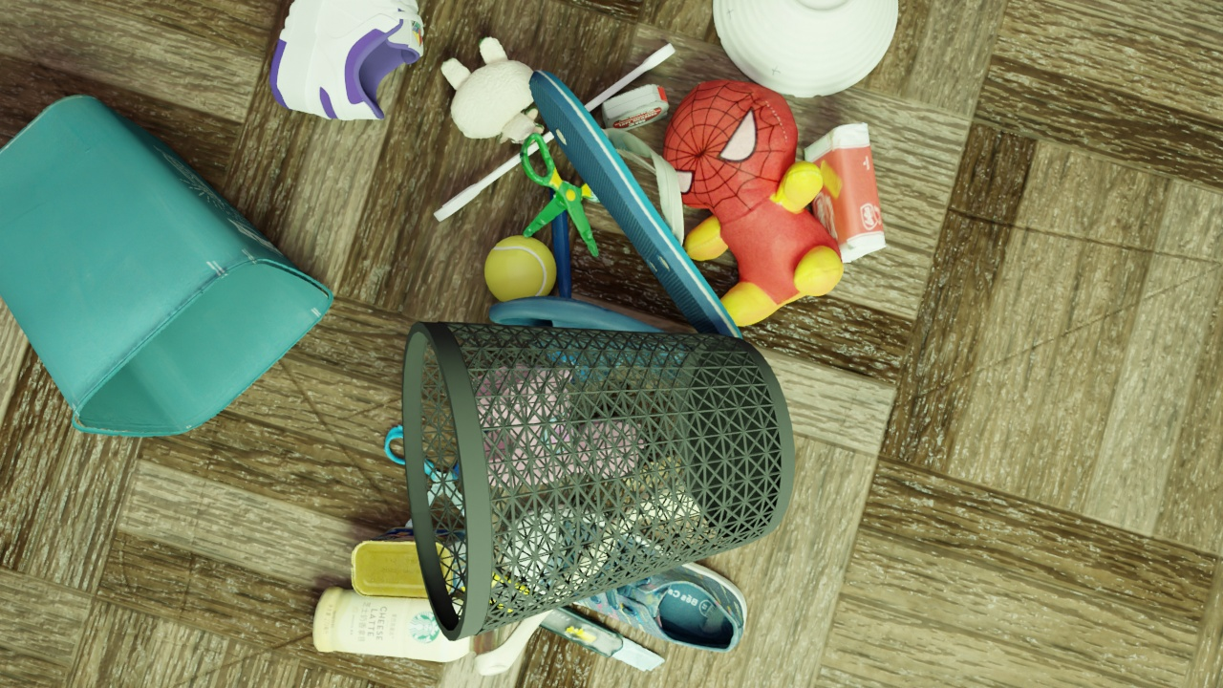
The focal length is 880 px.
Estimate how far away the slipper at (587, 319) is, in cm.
76.5
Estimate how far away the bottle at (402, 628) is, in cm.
79.0
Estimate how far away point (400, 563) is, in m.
0.753
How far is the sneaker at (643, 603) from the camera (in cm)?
78.0
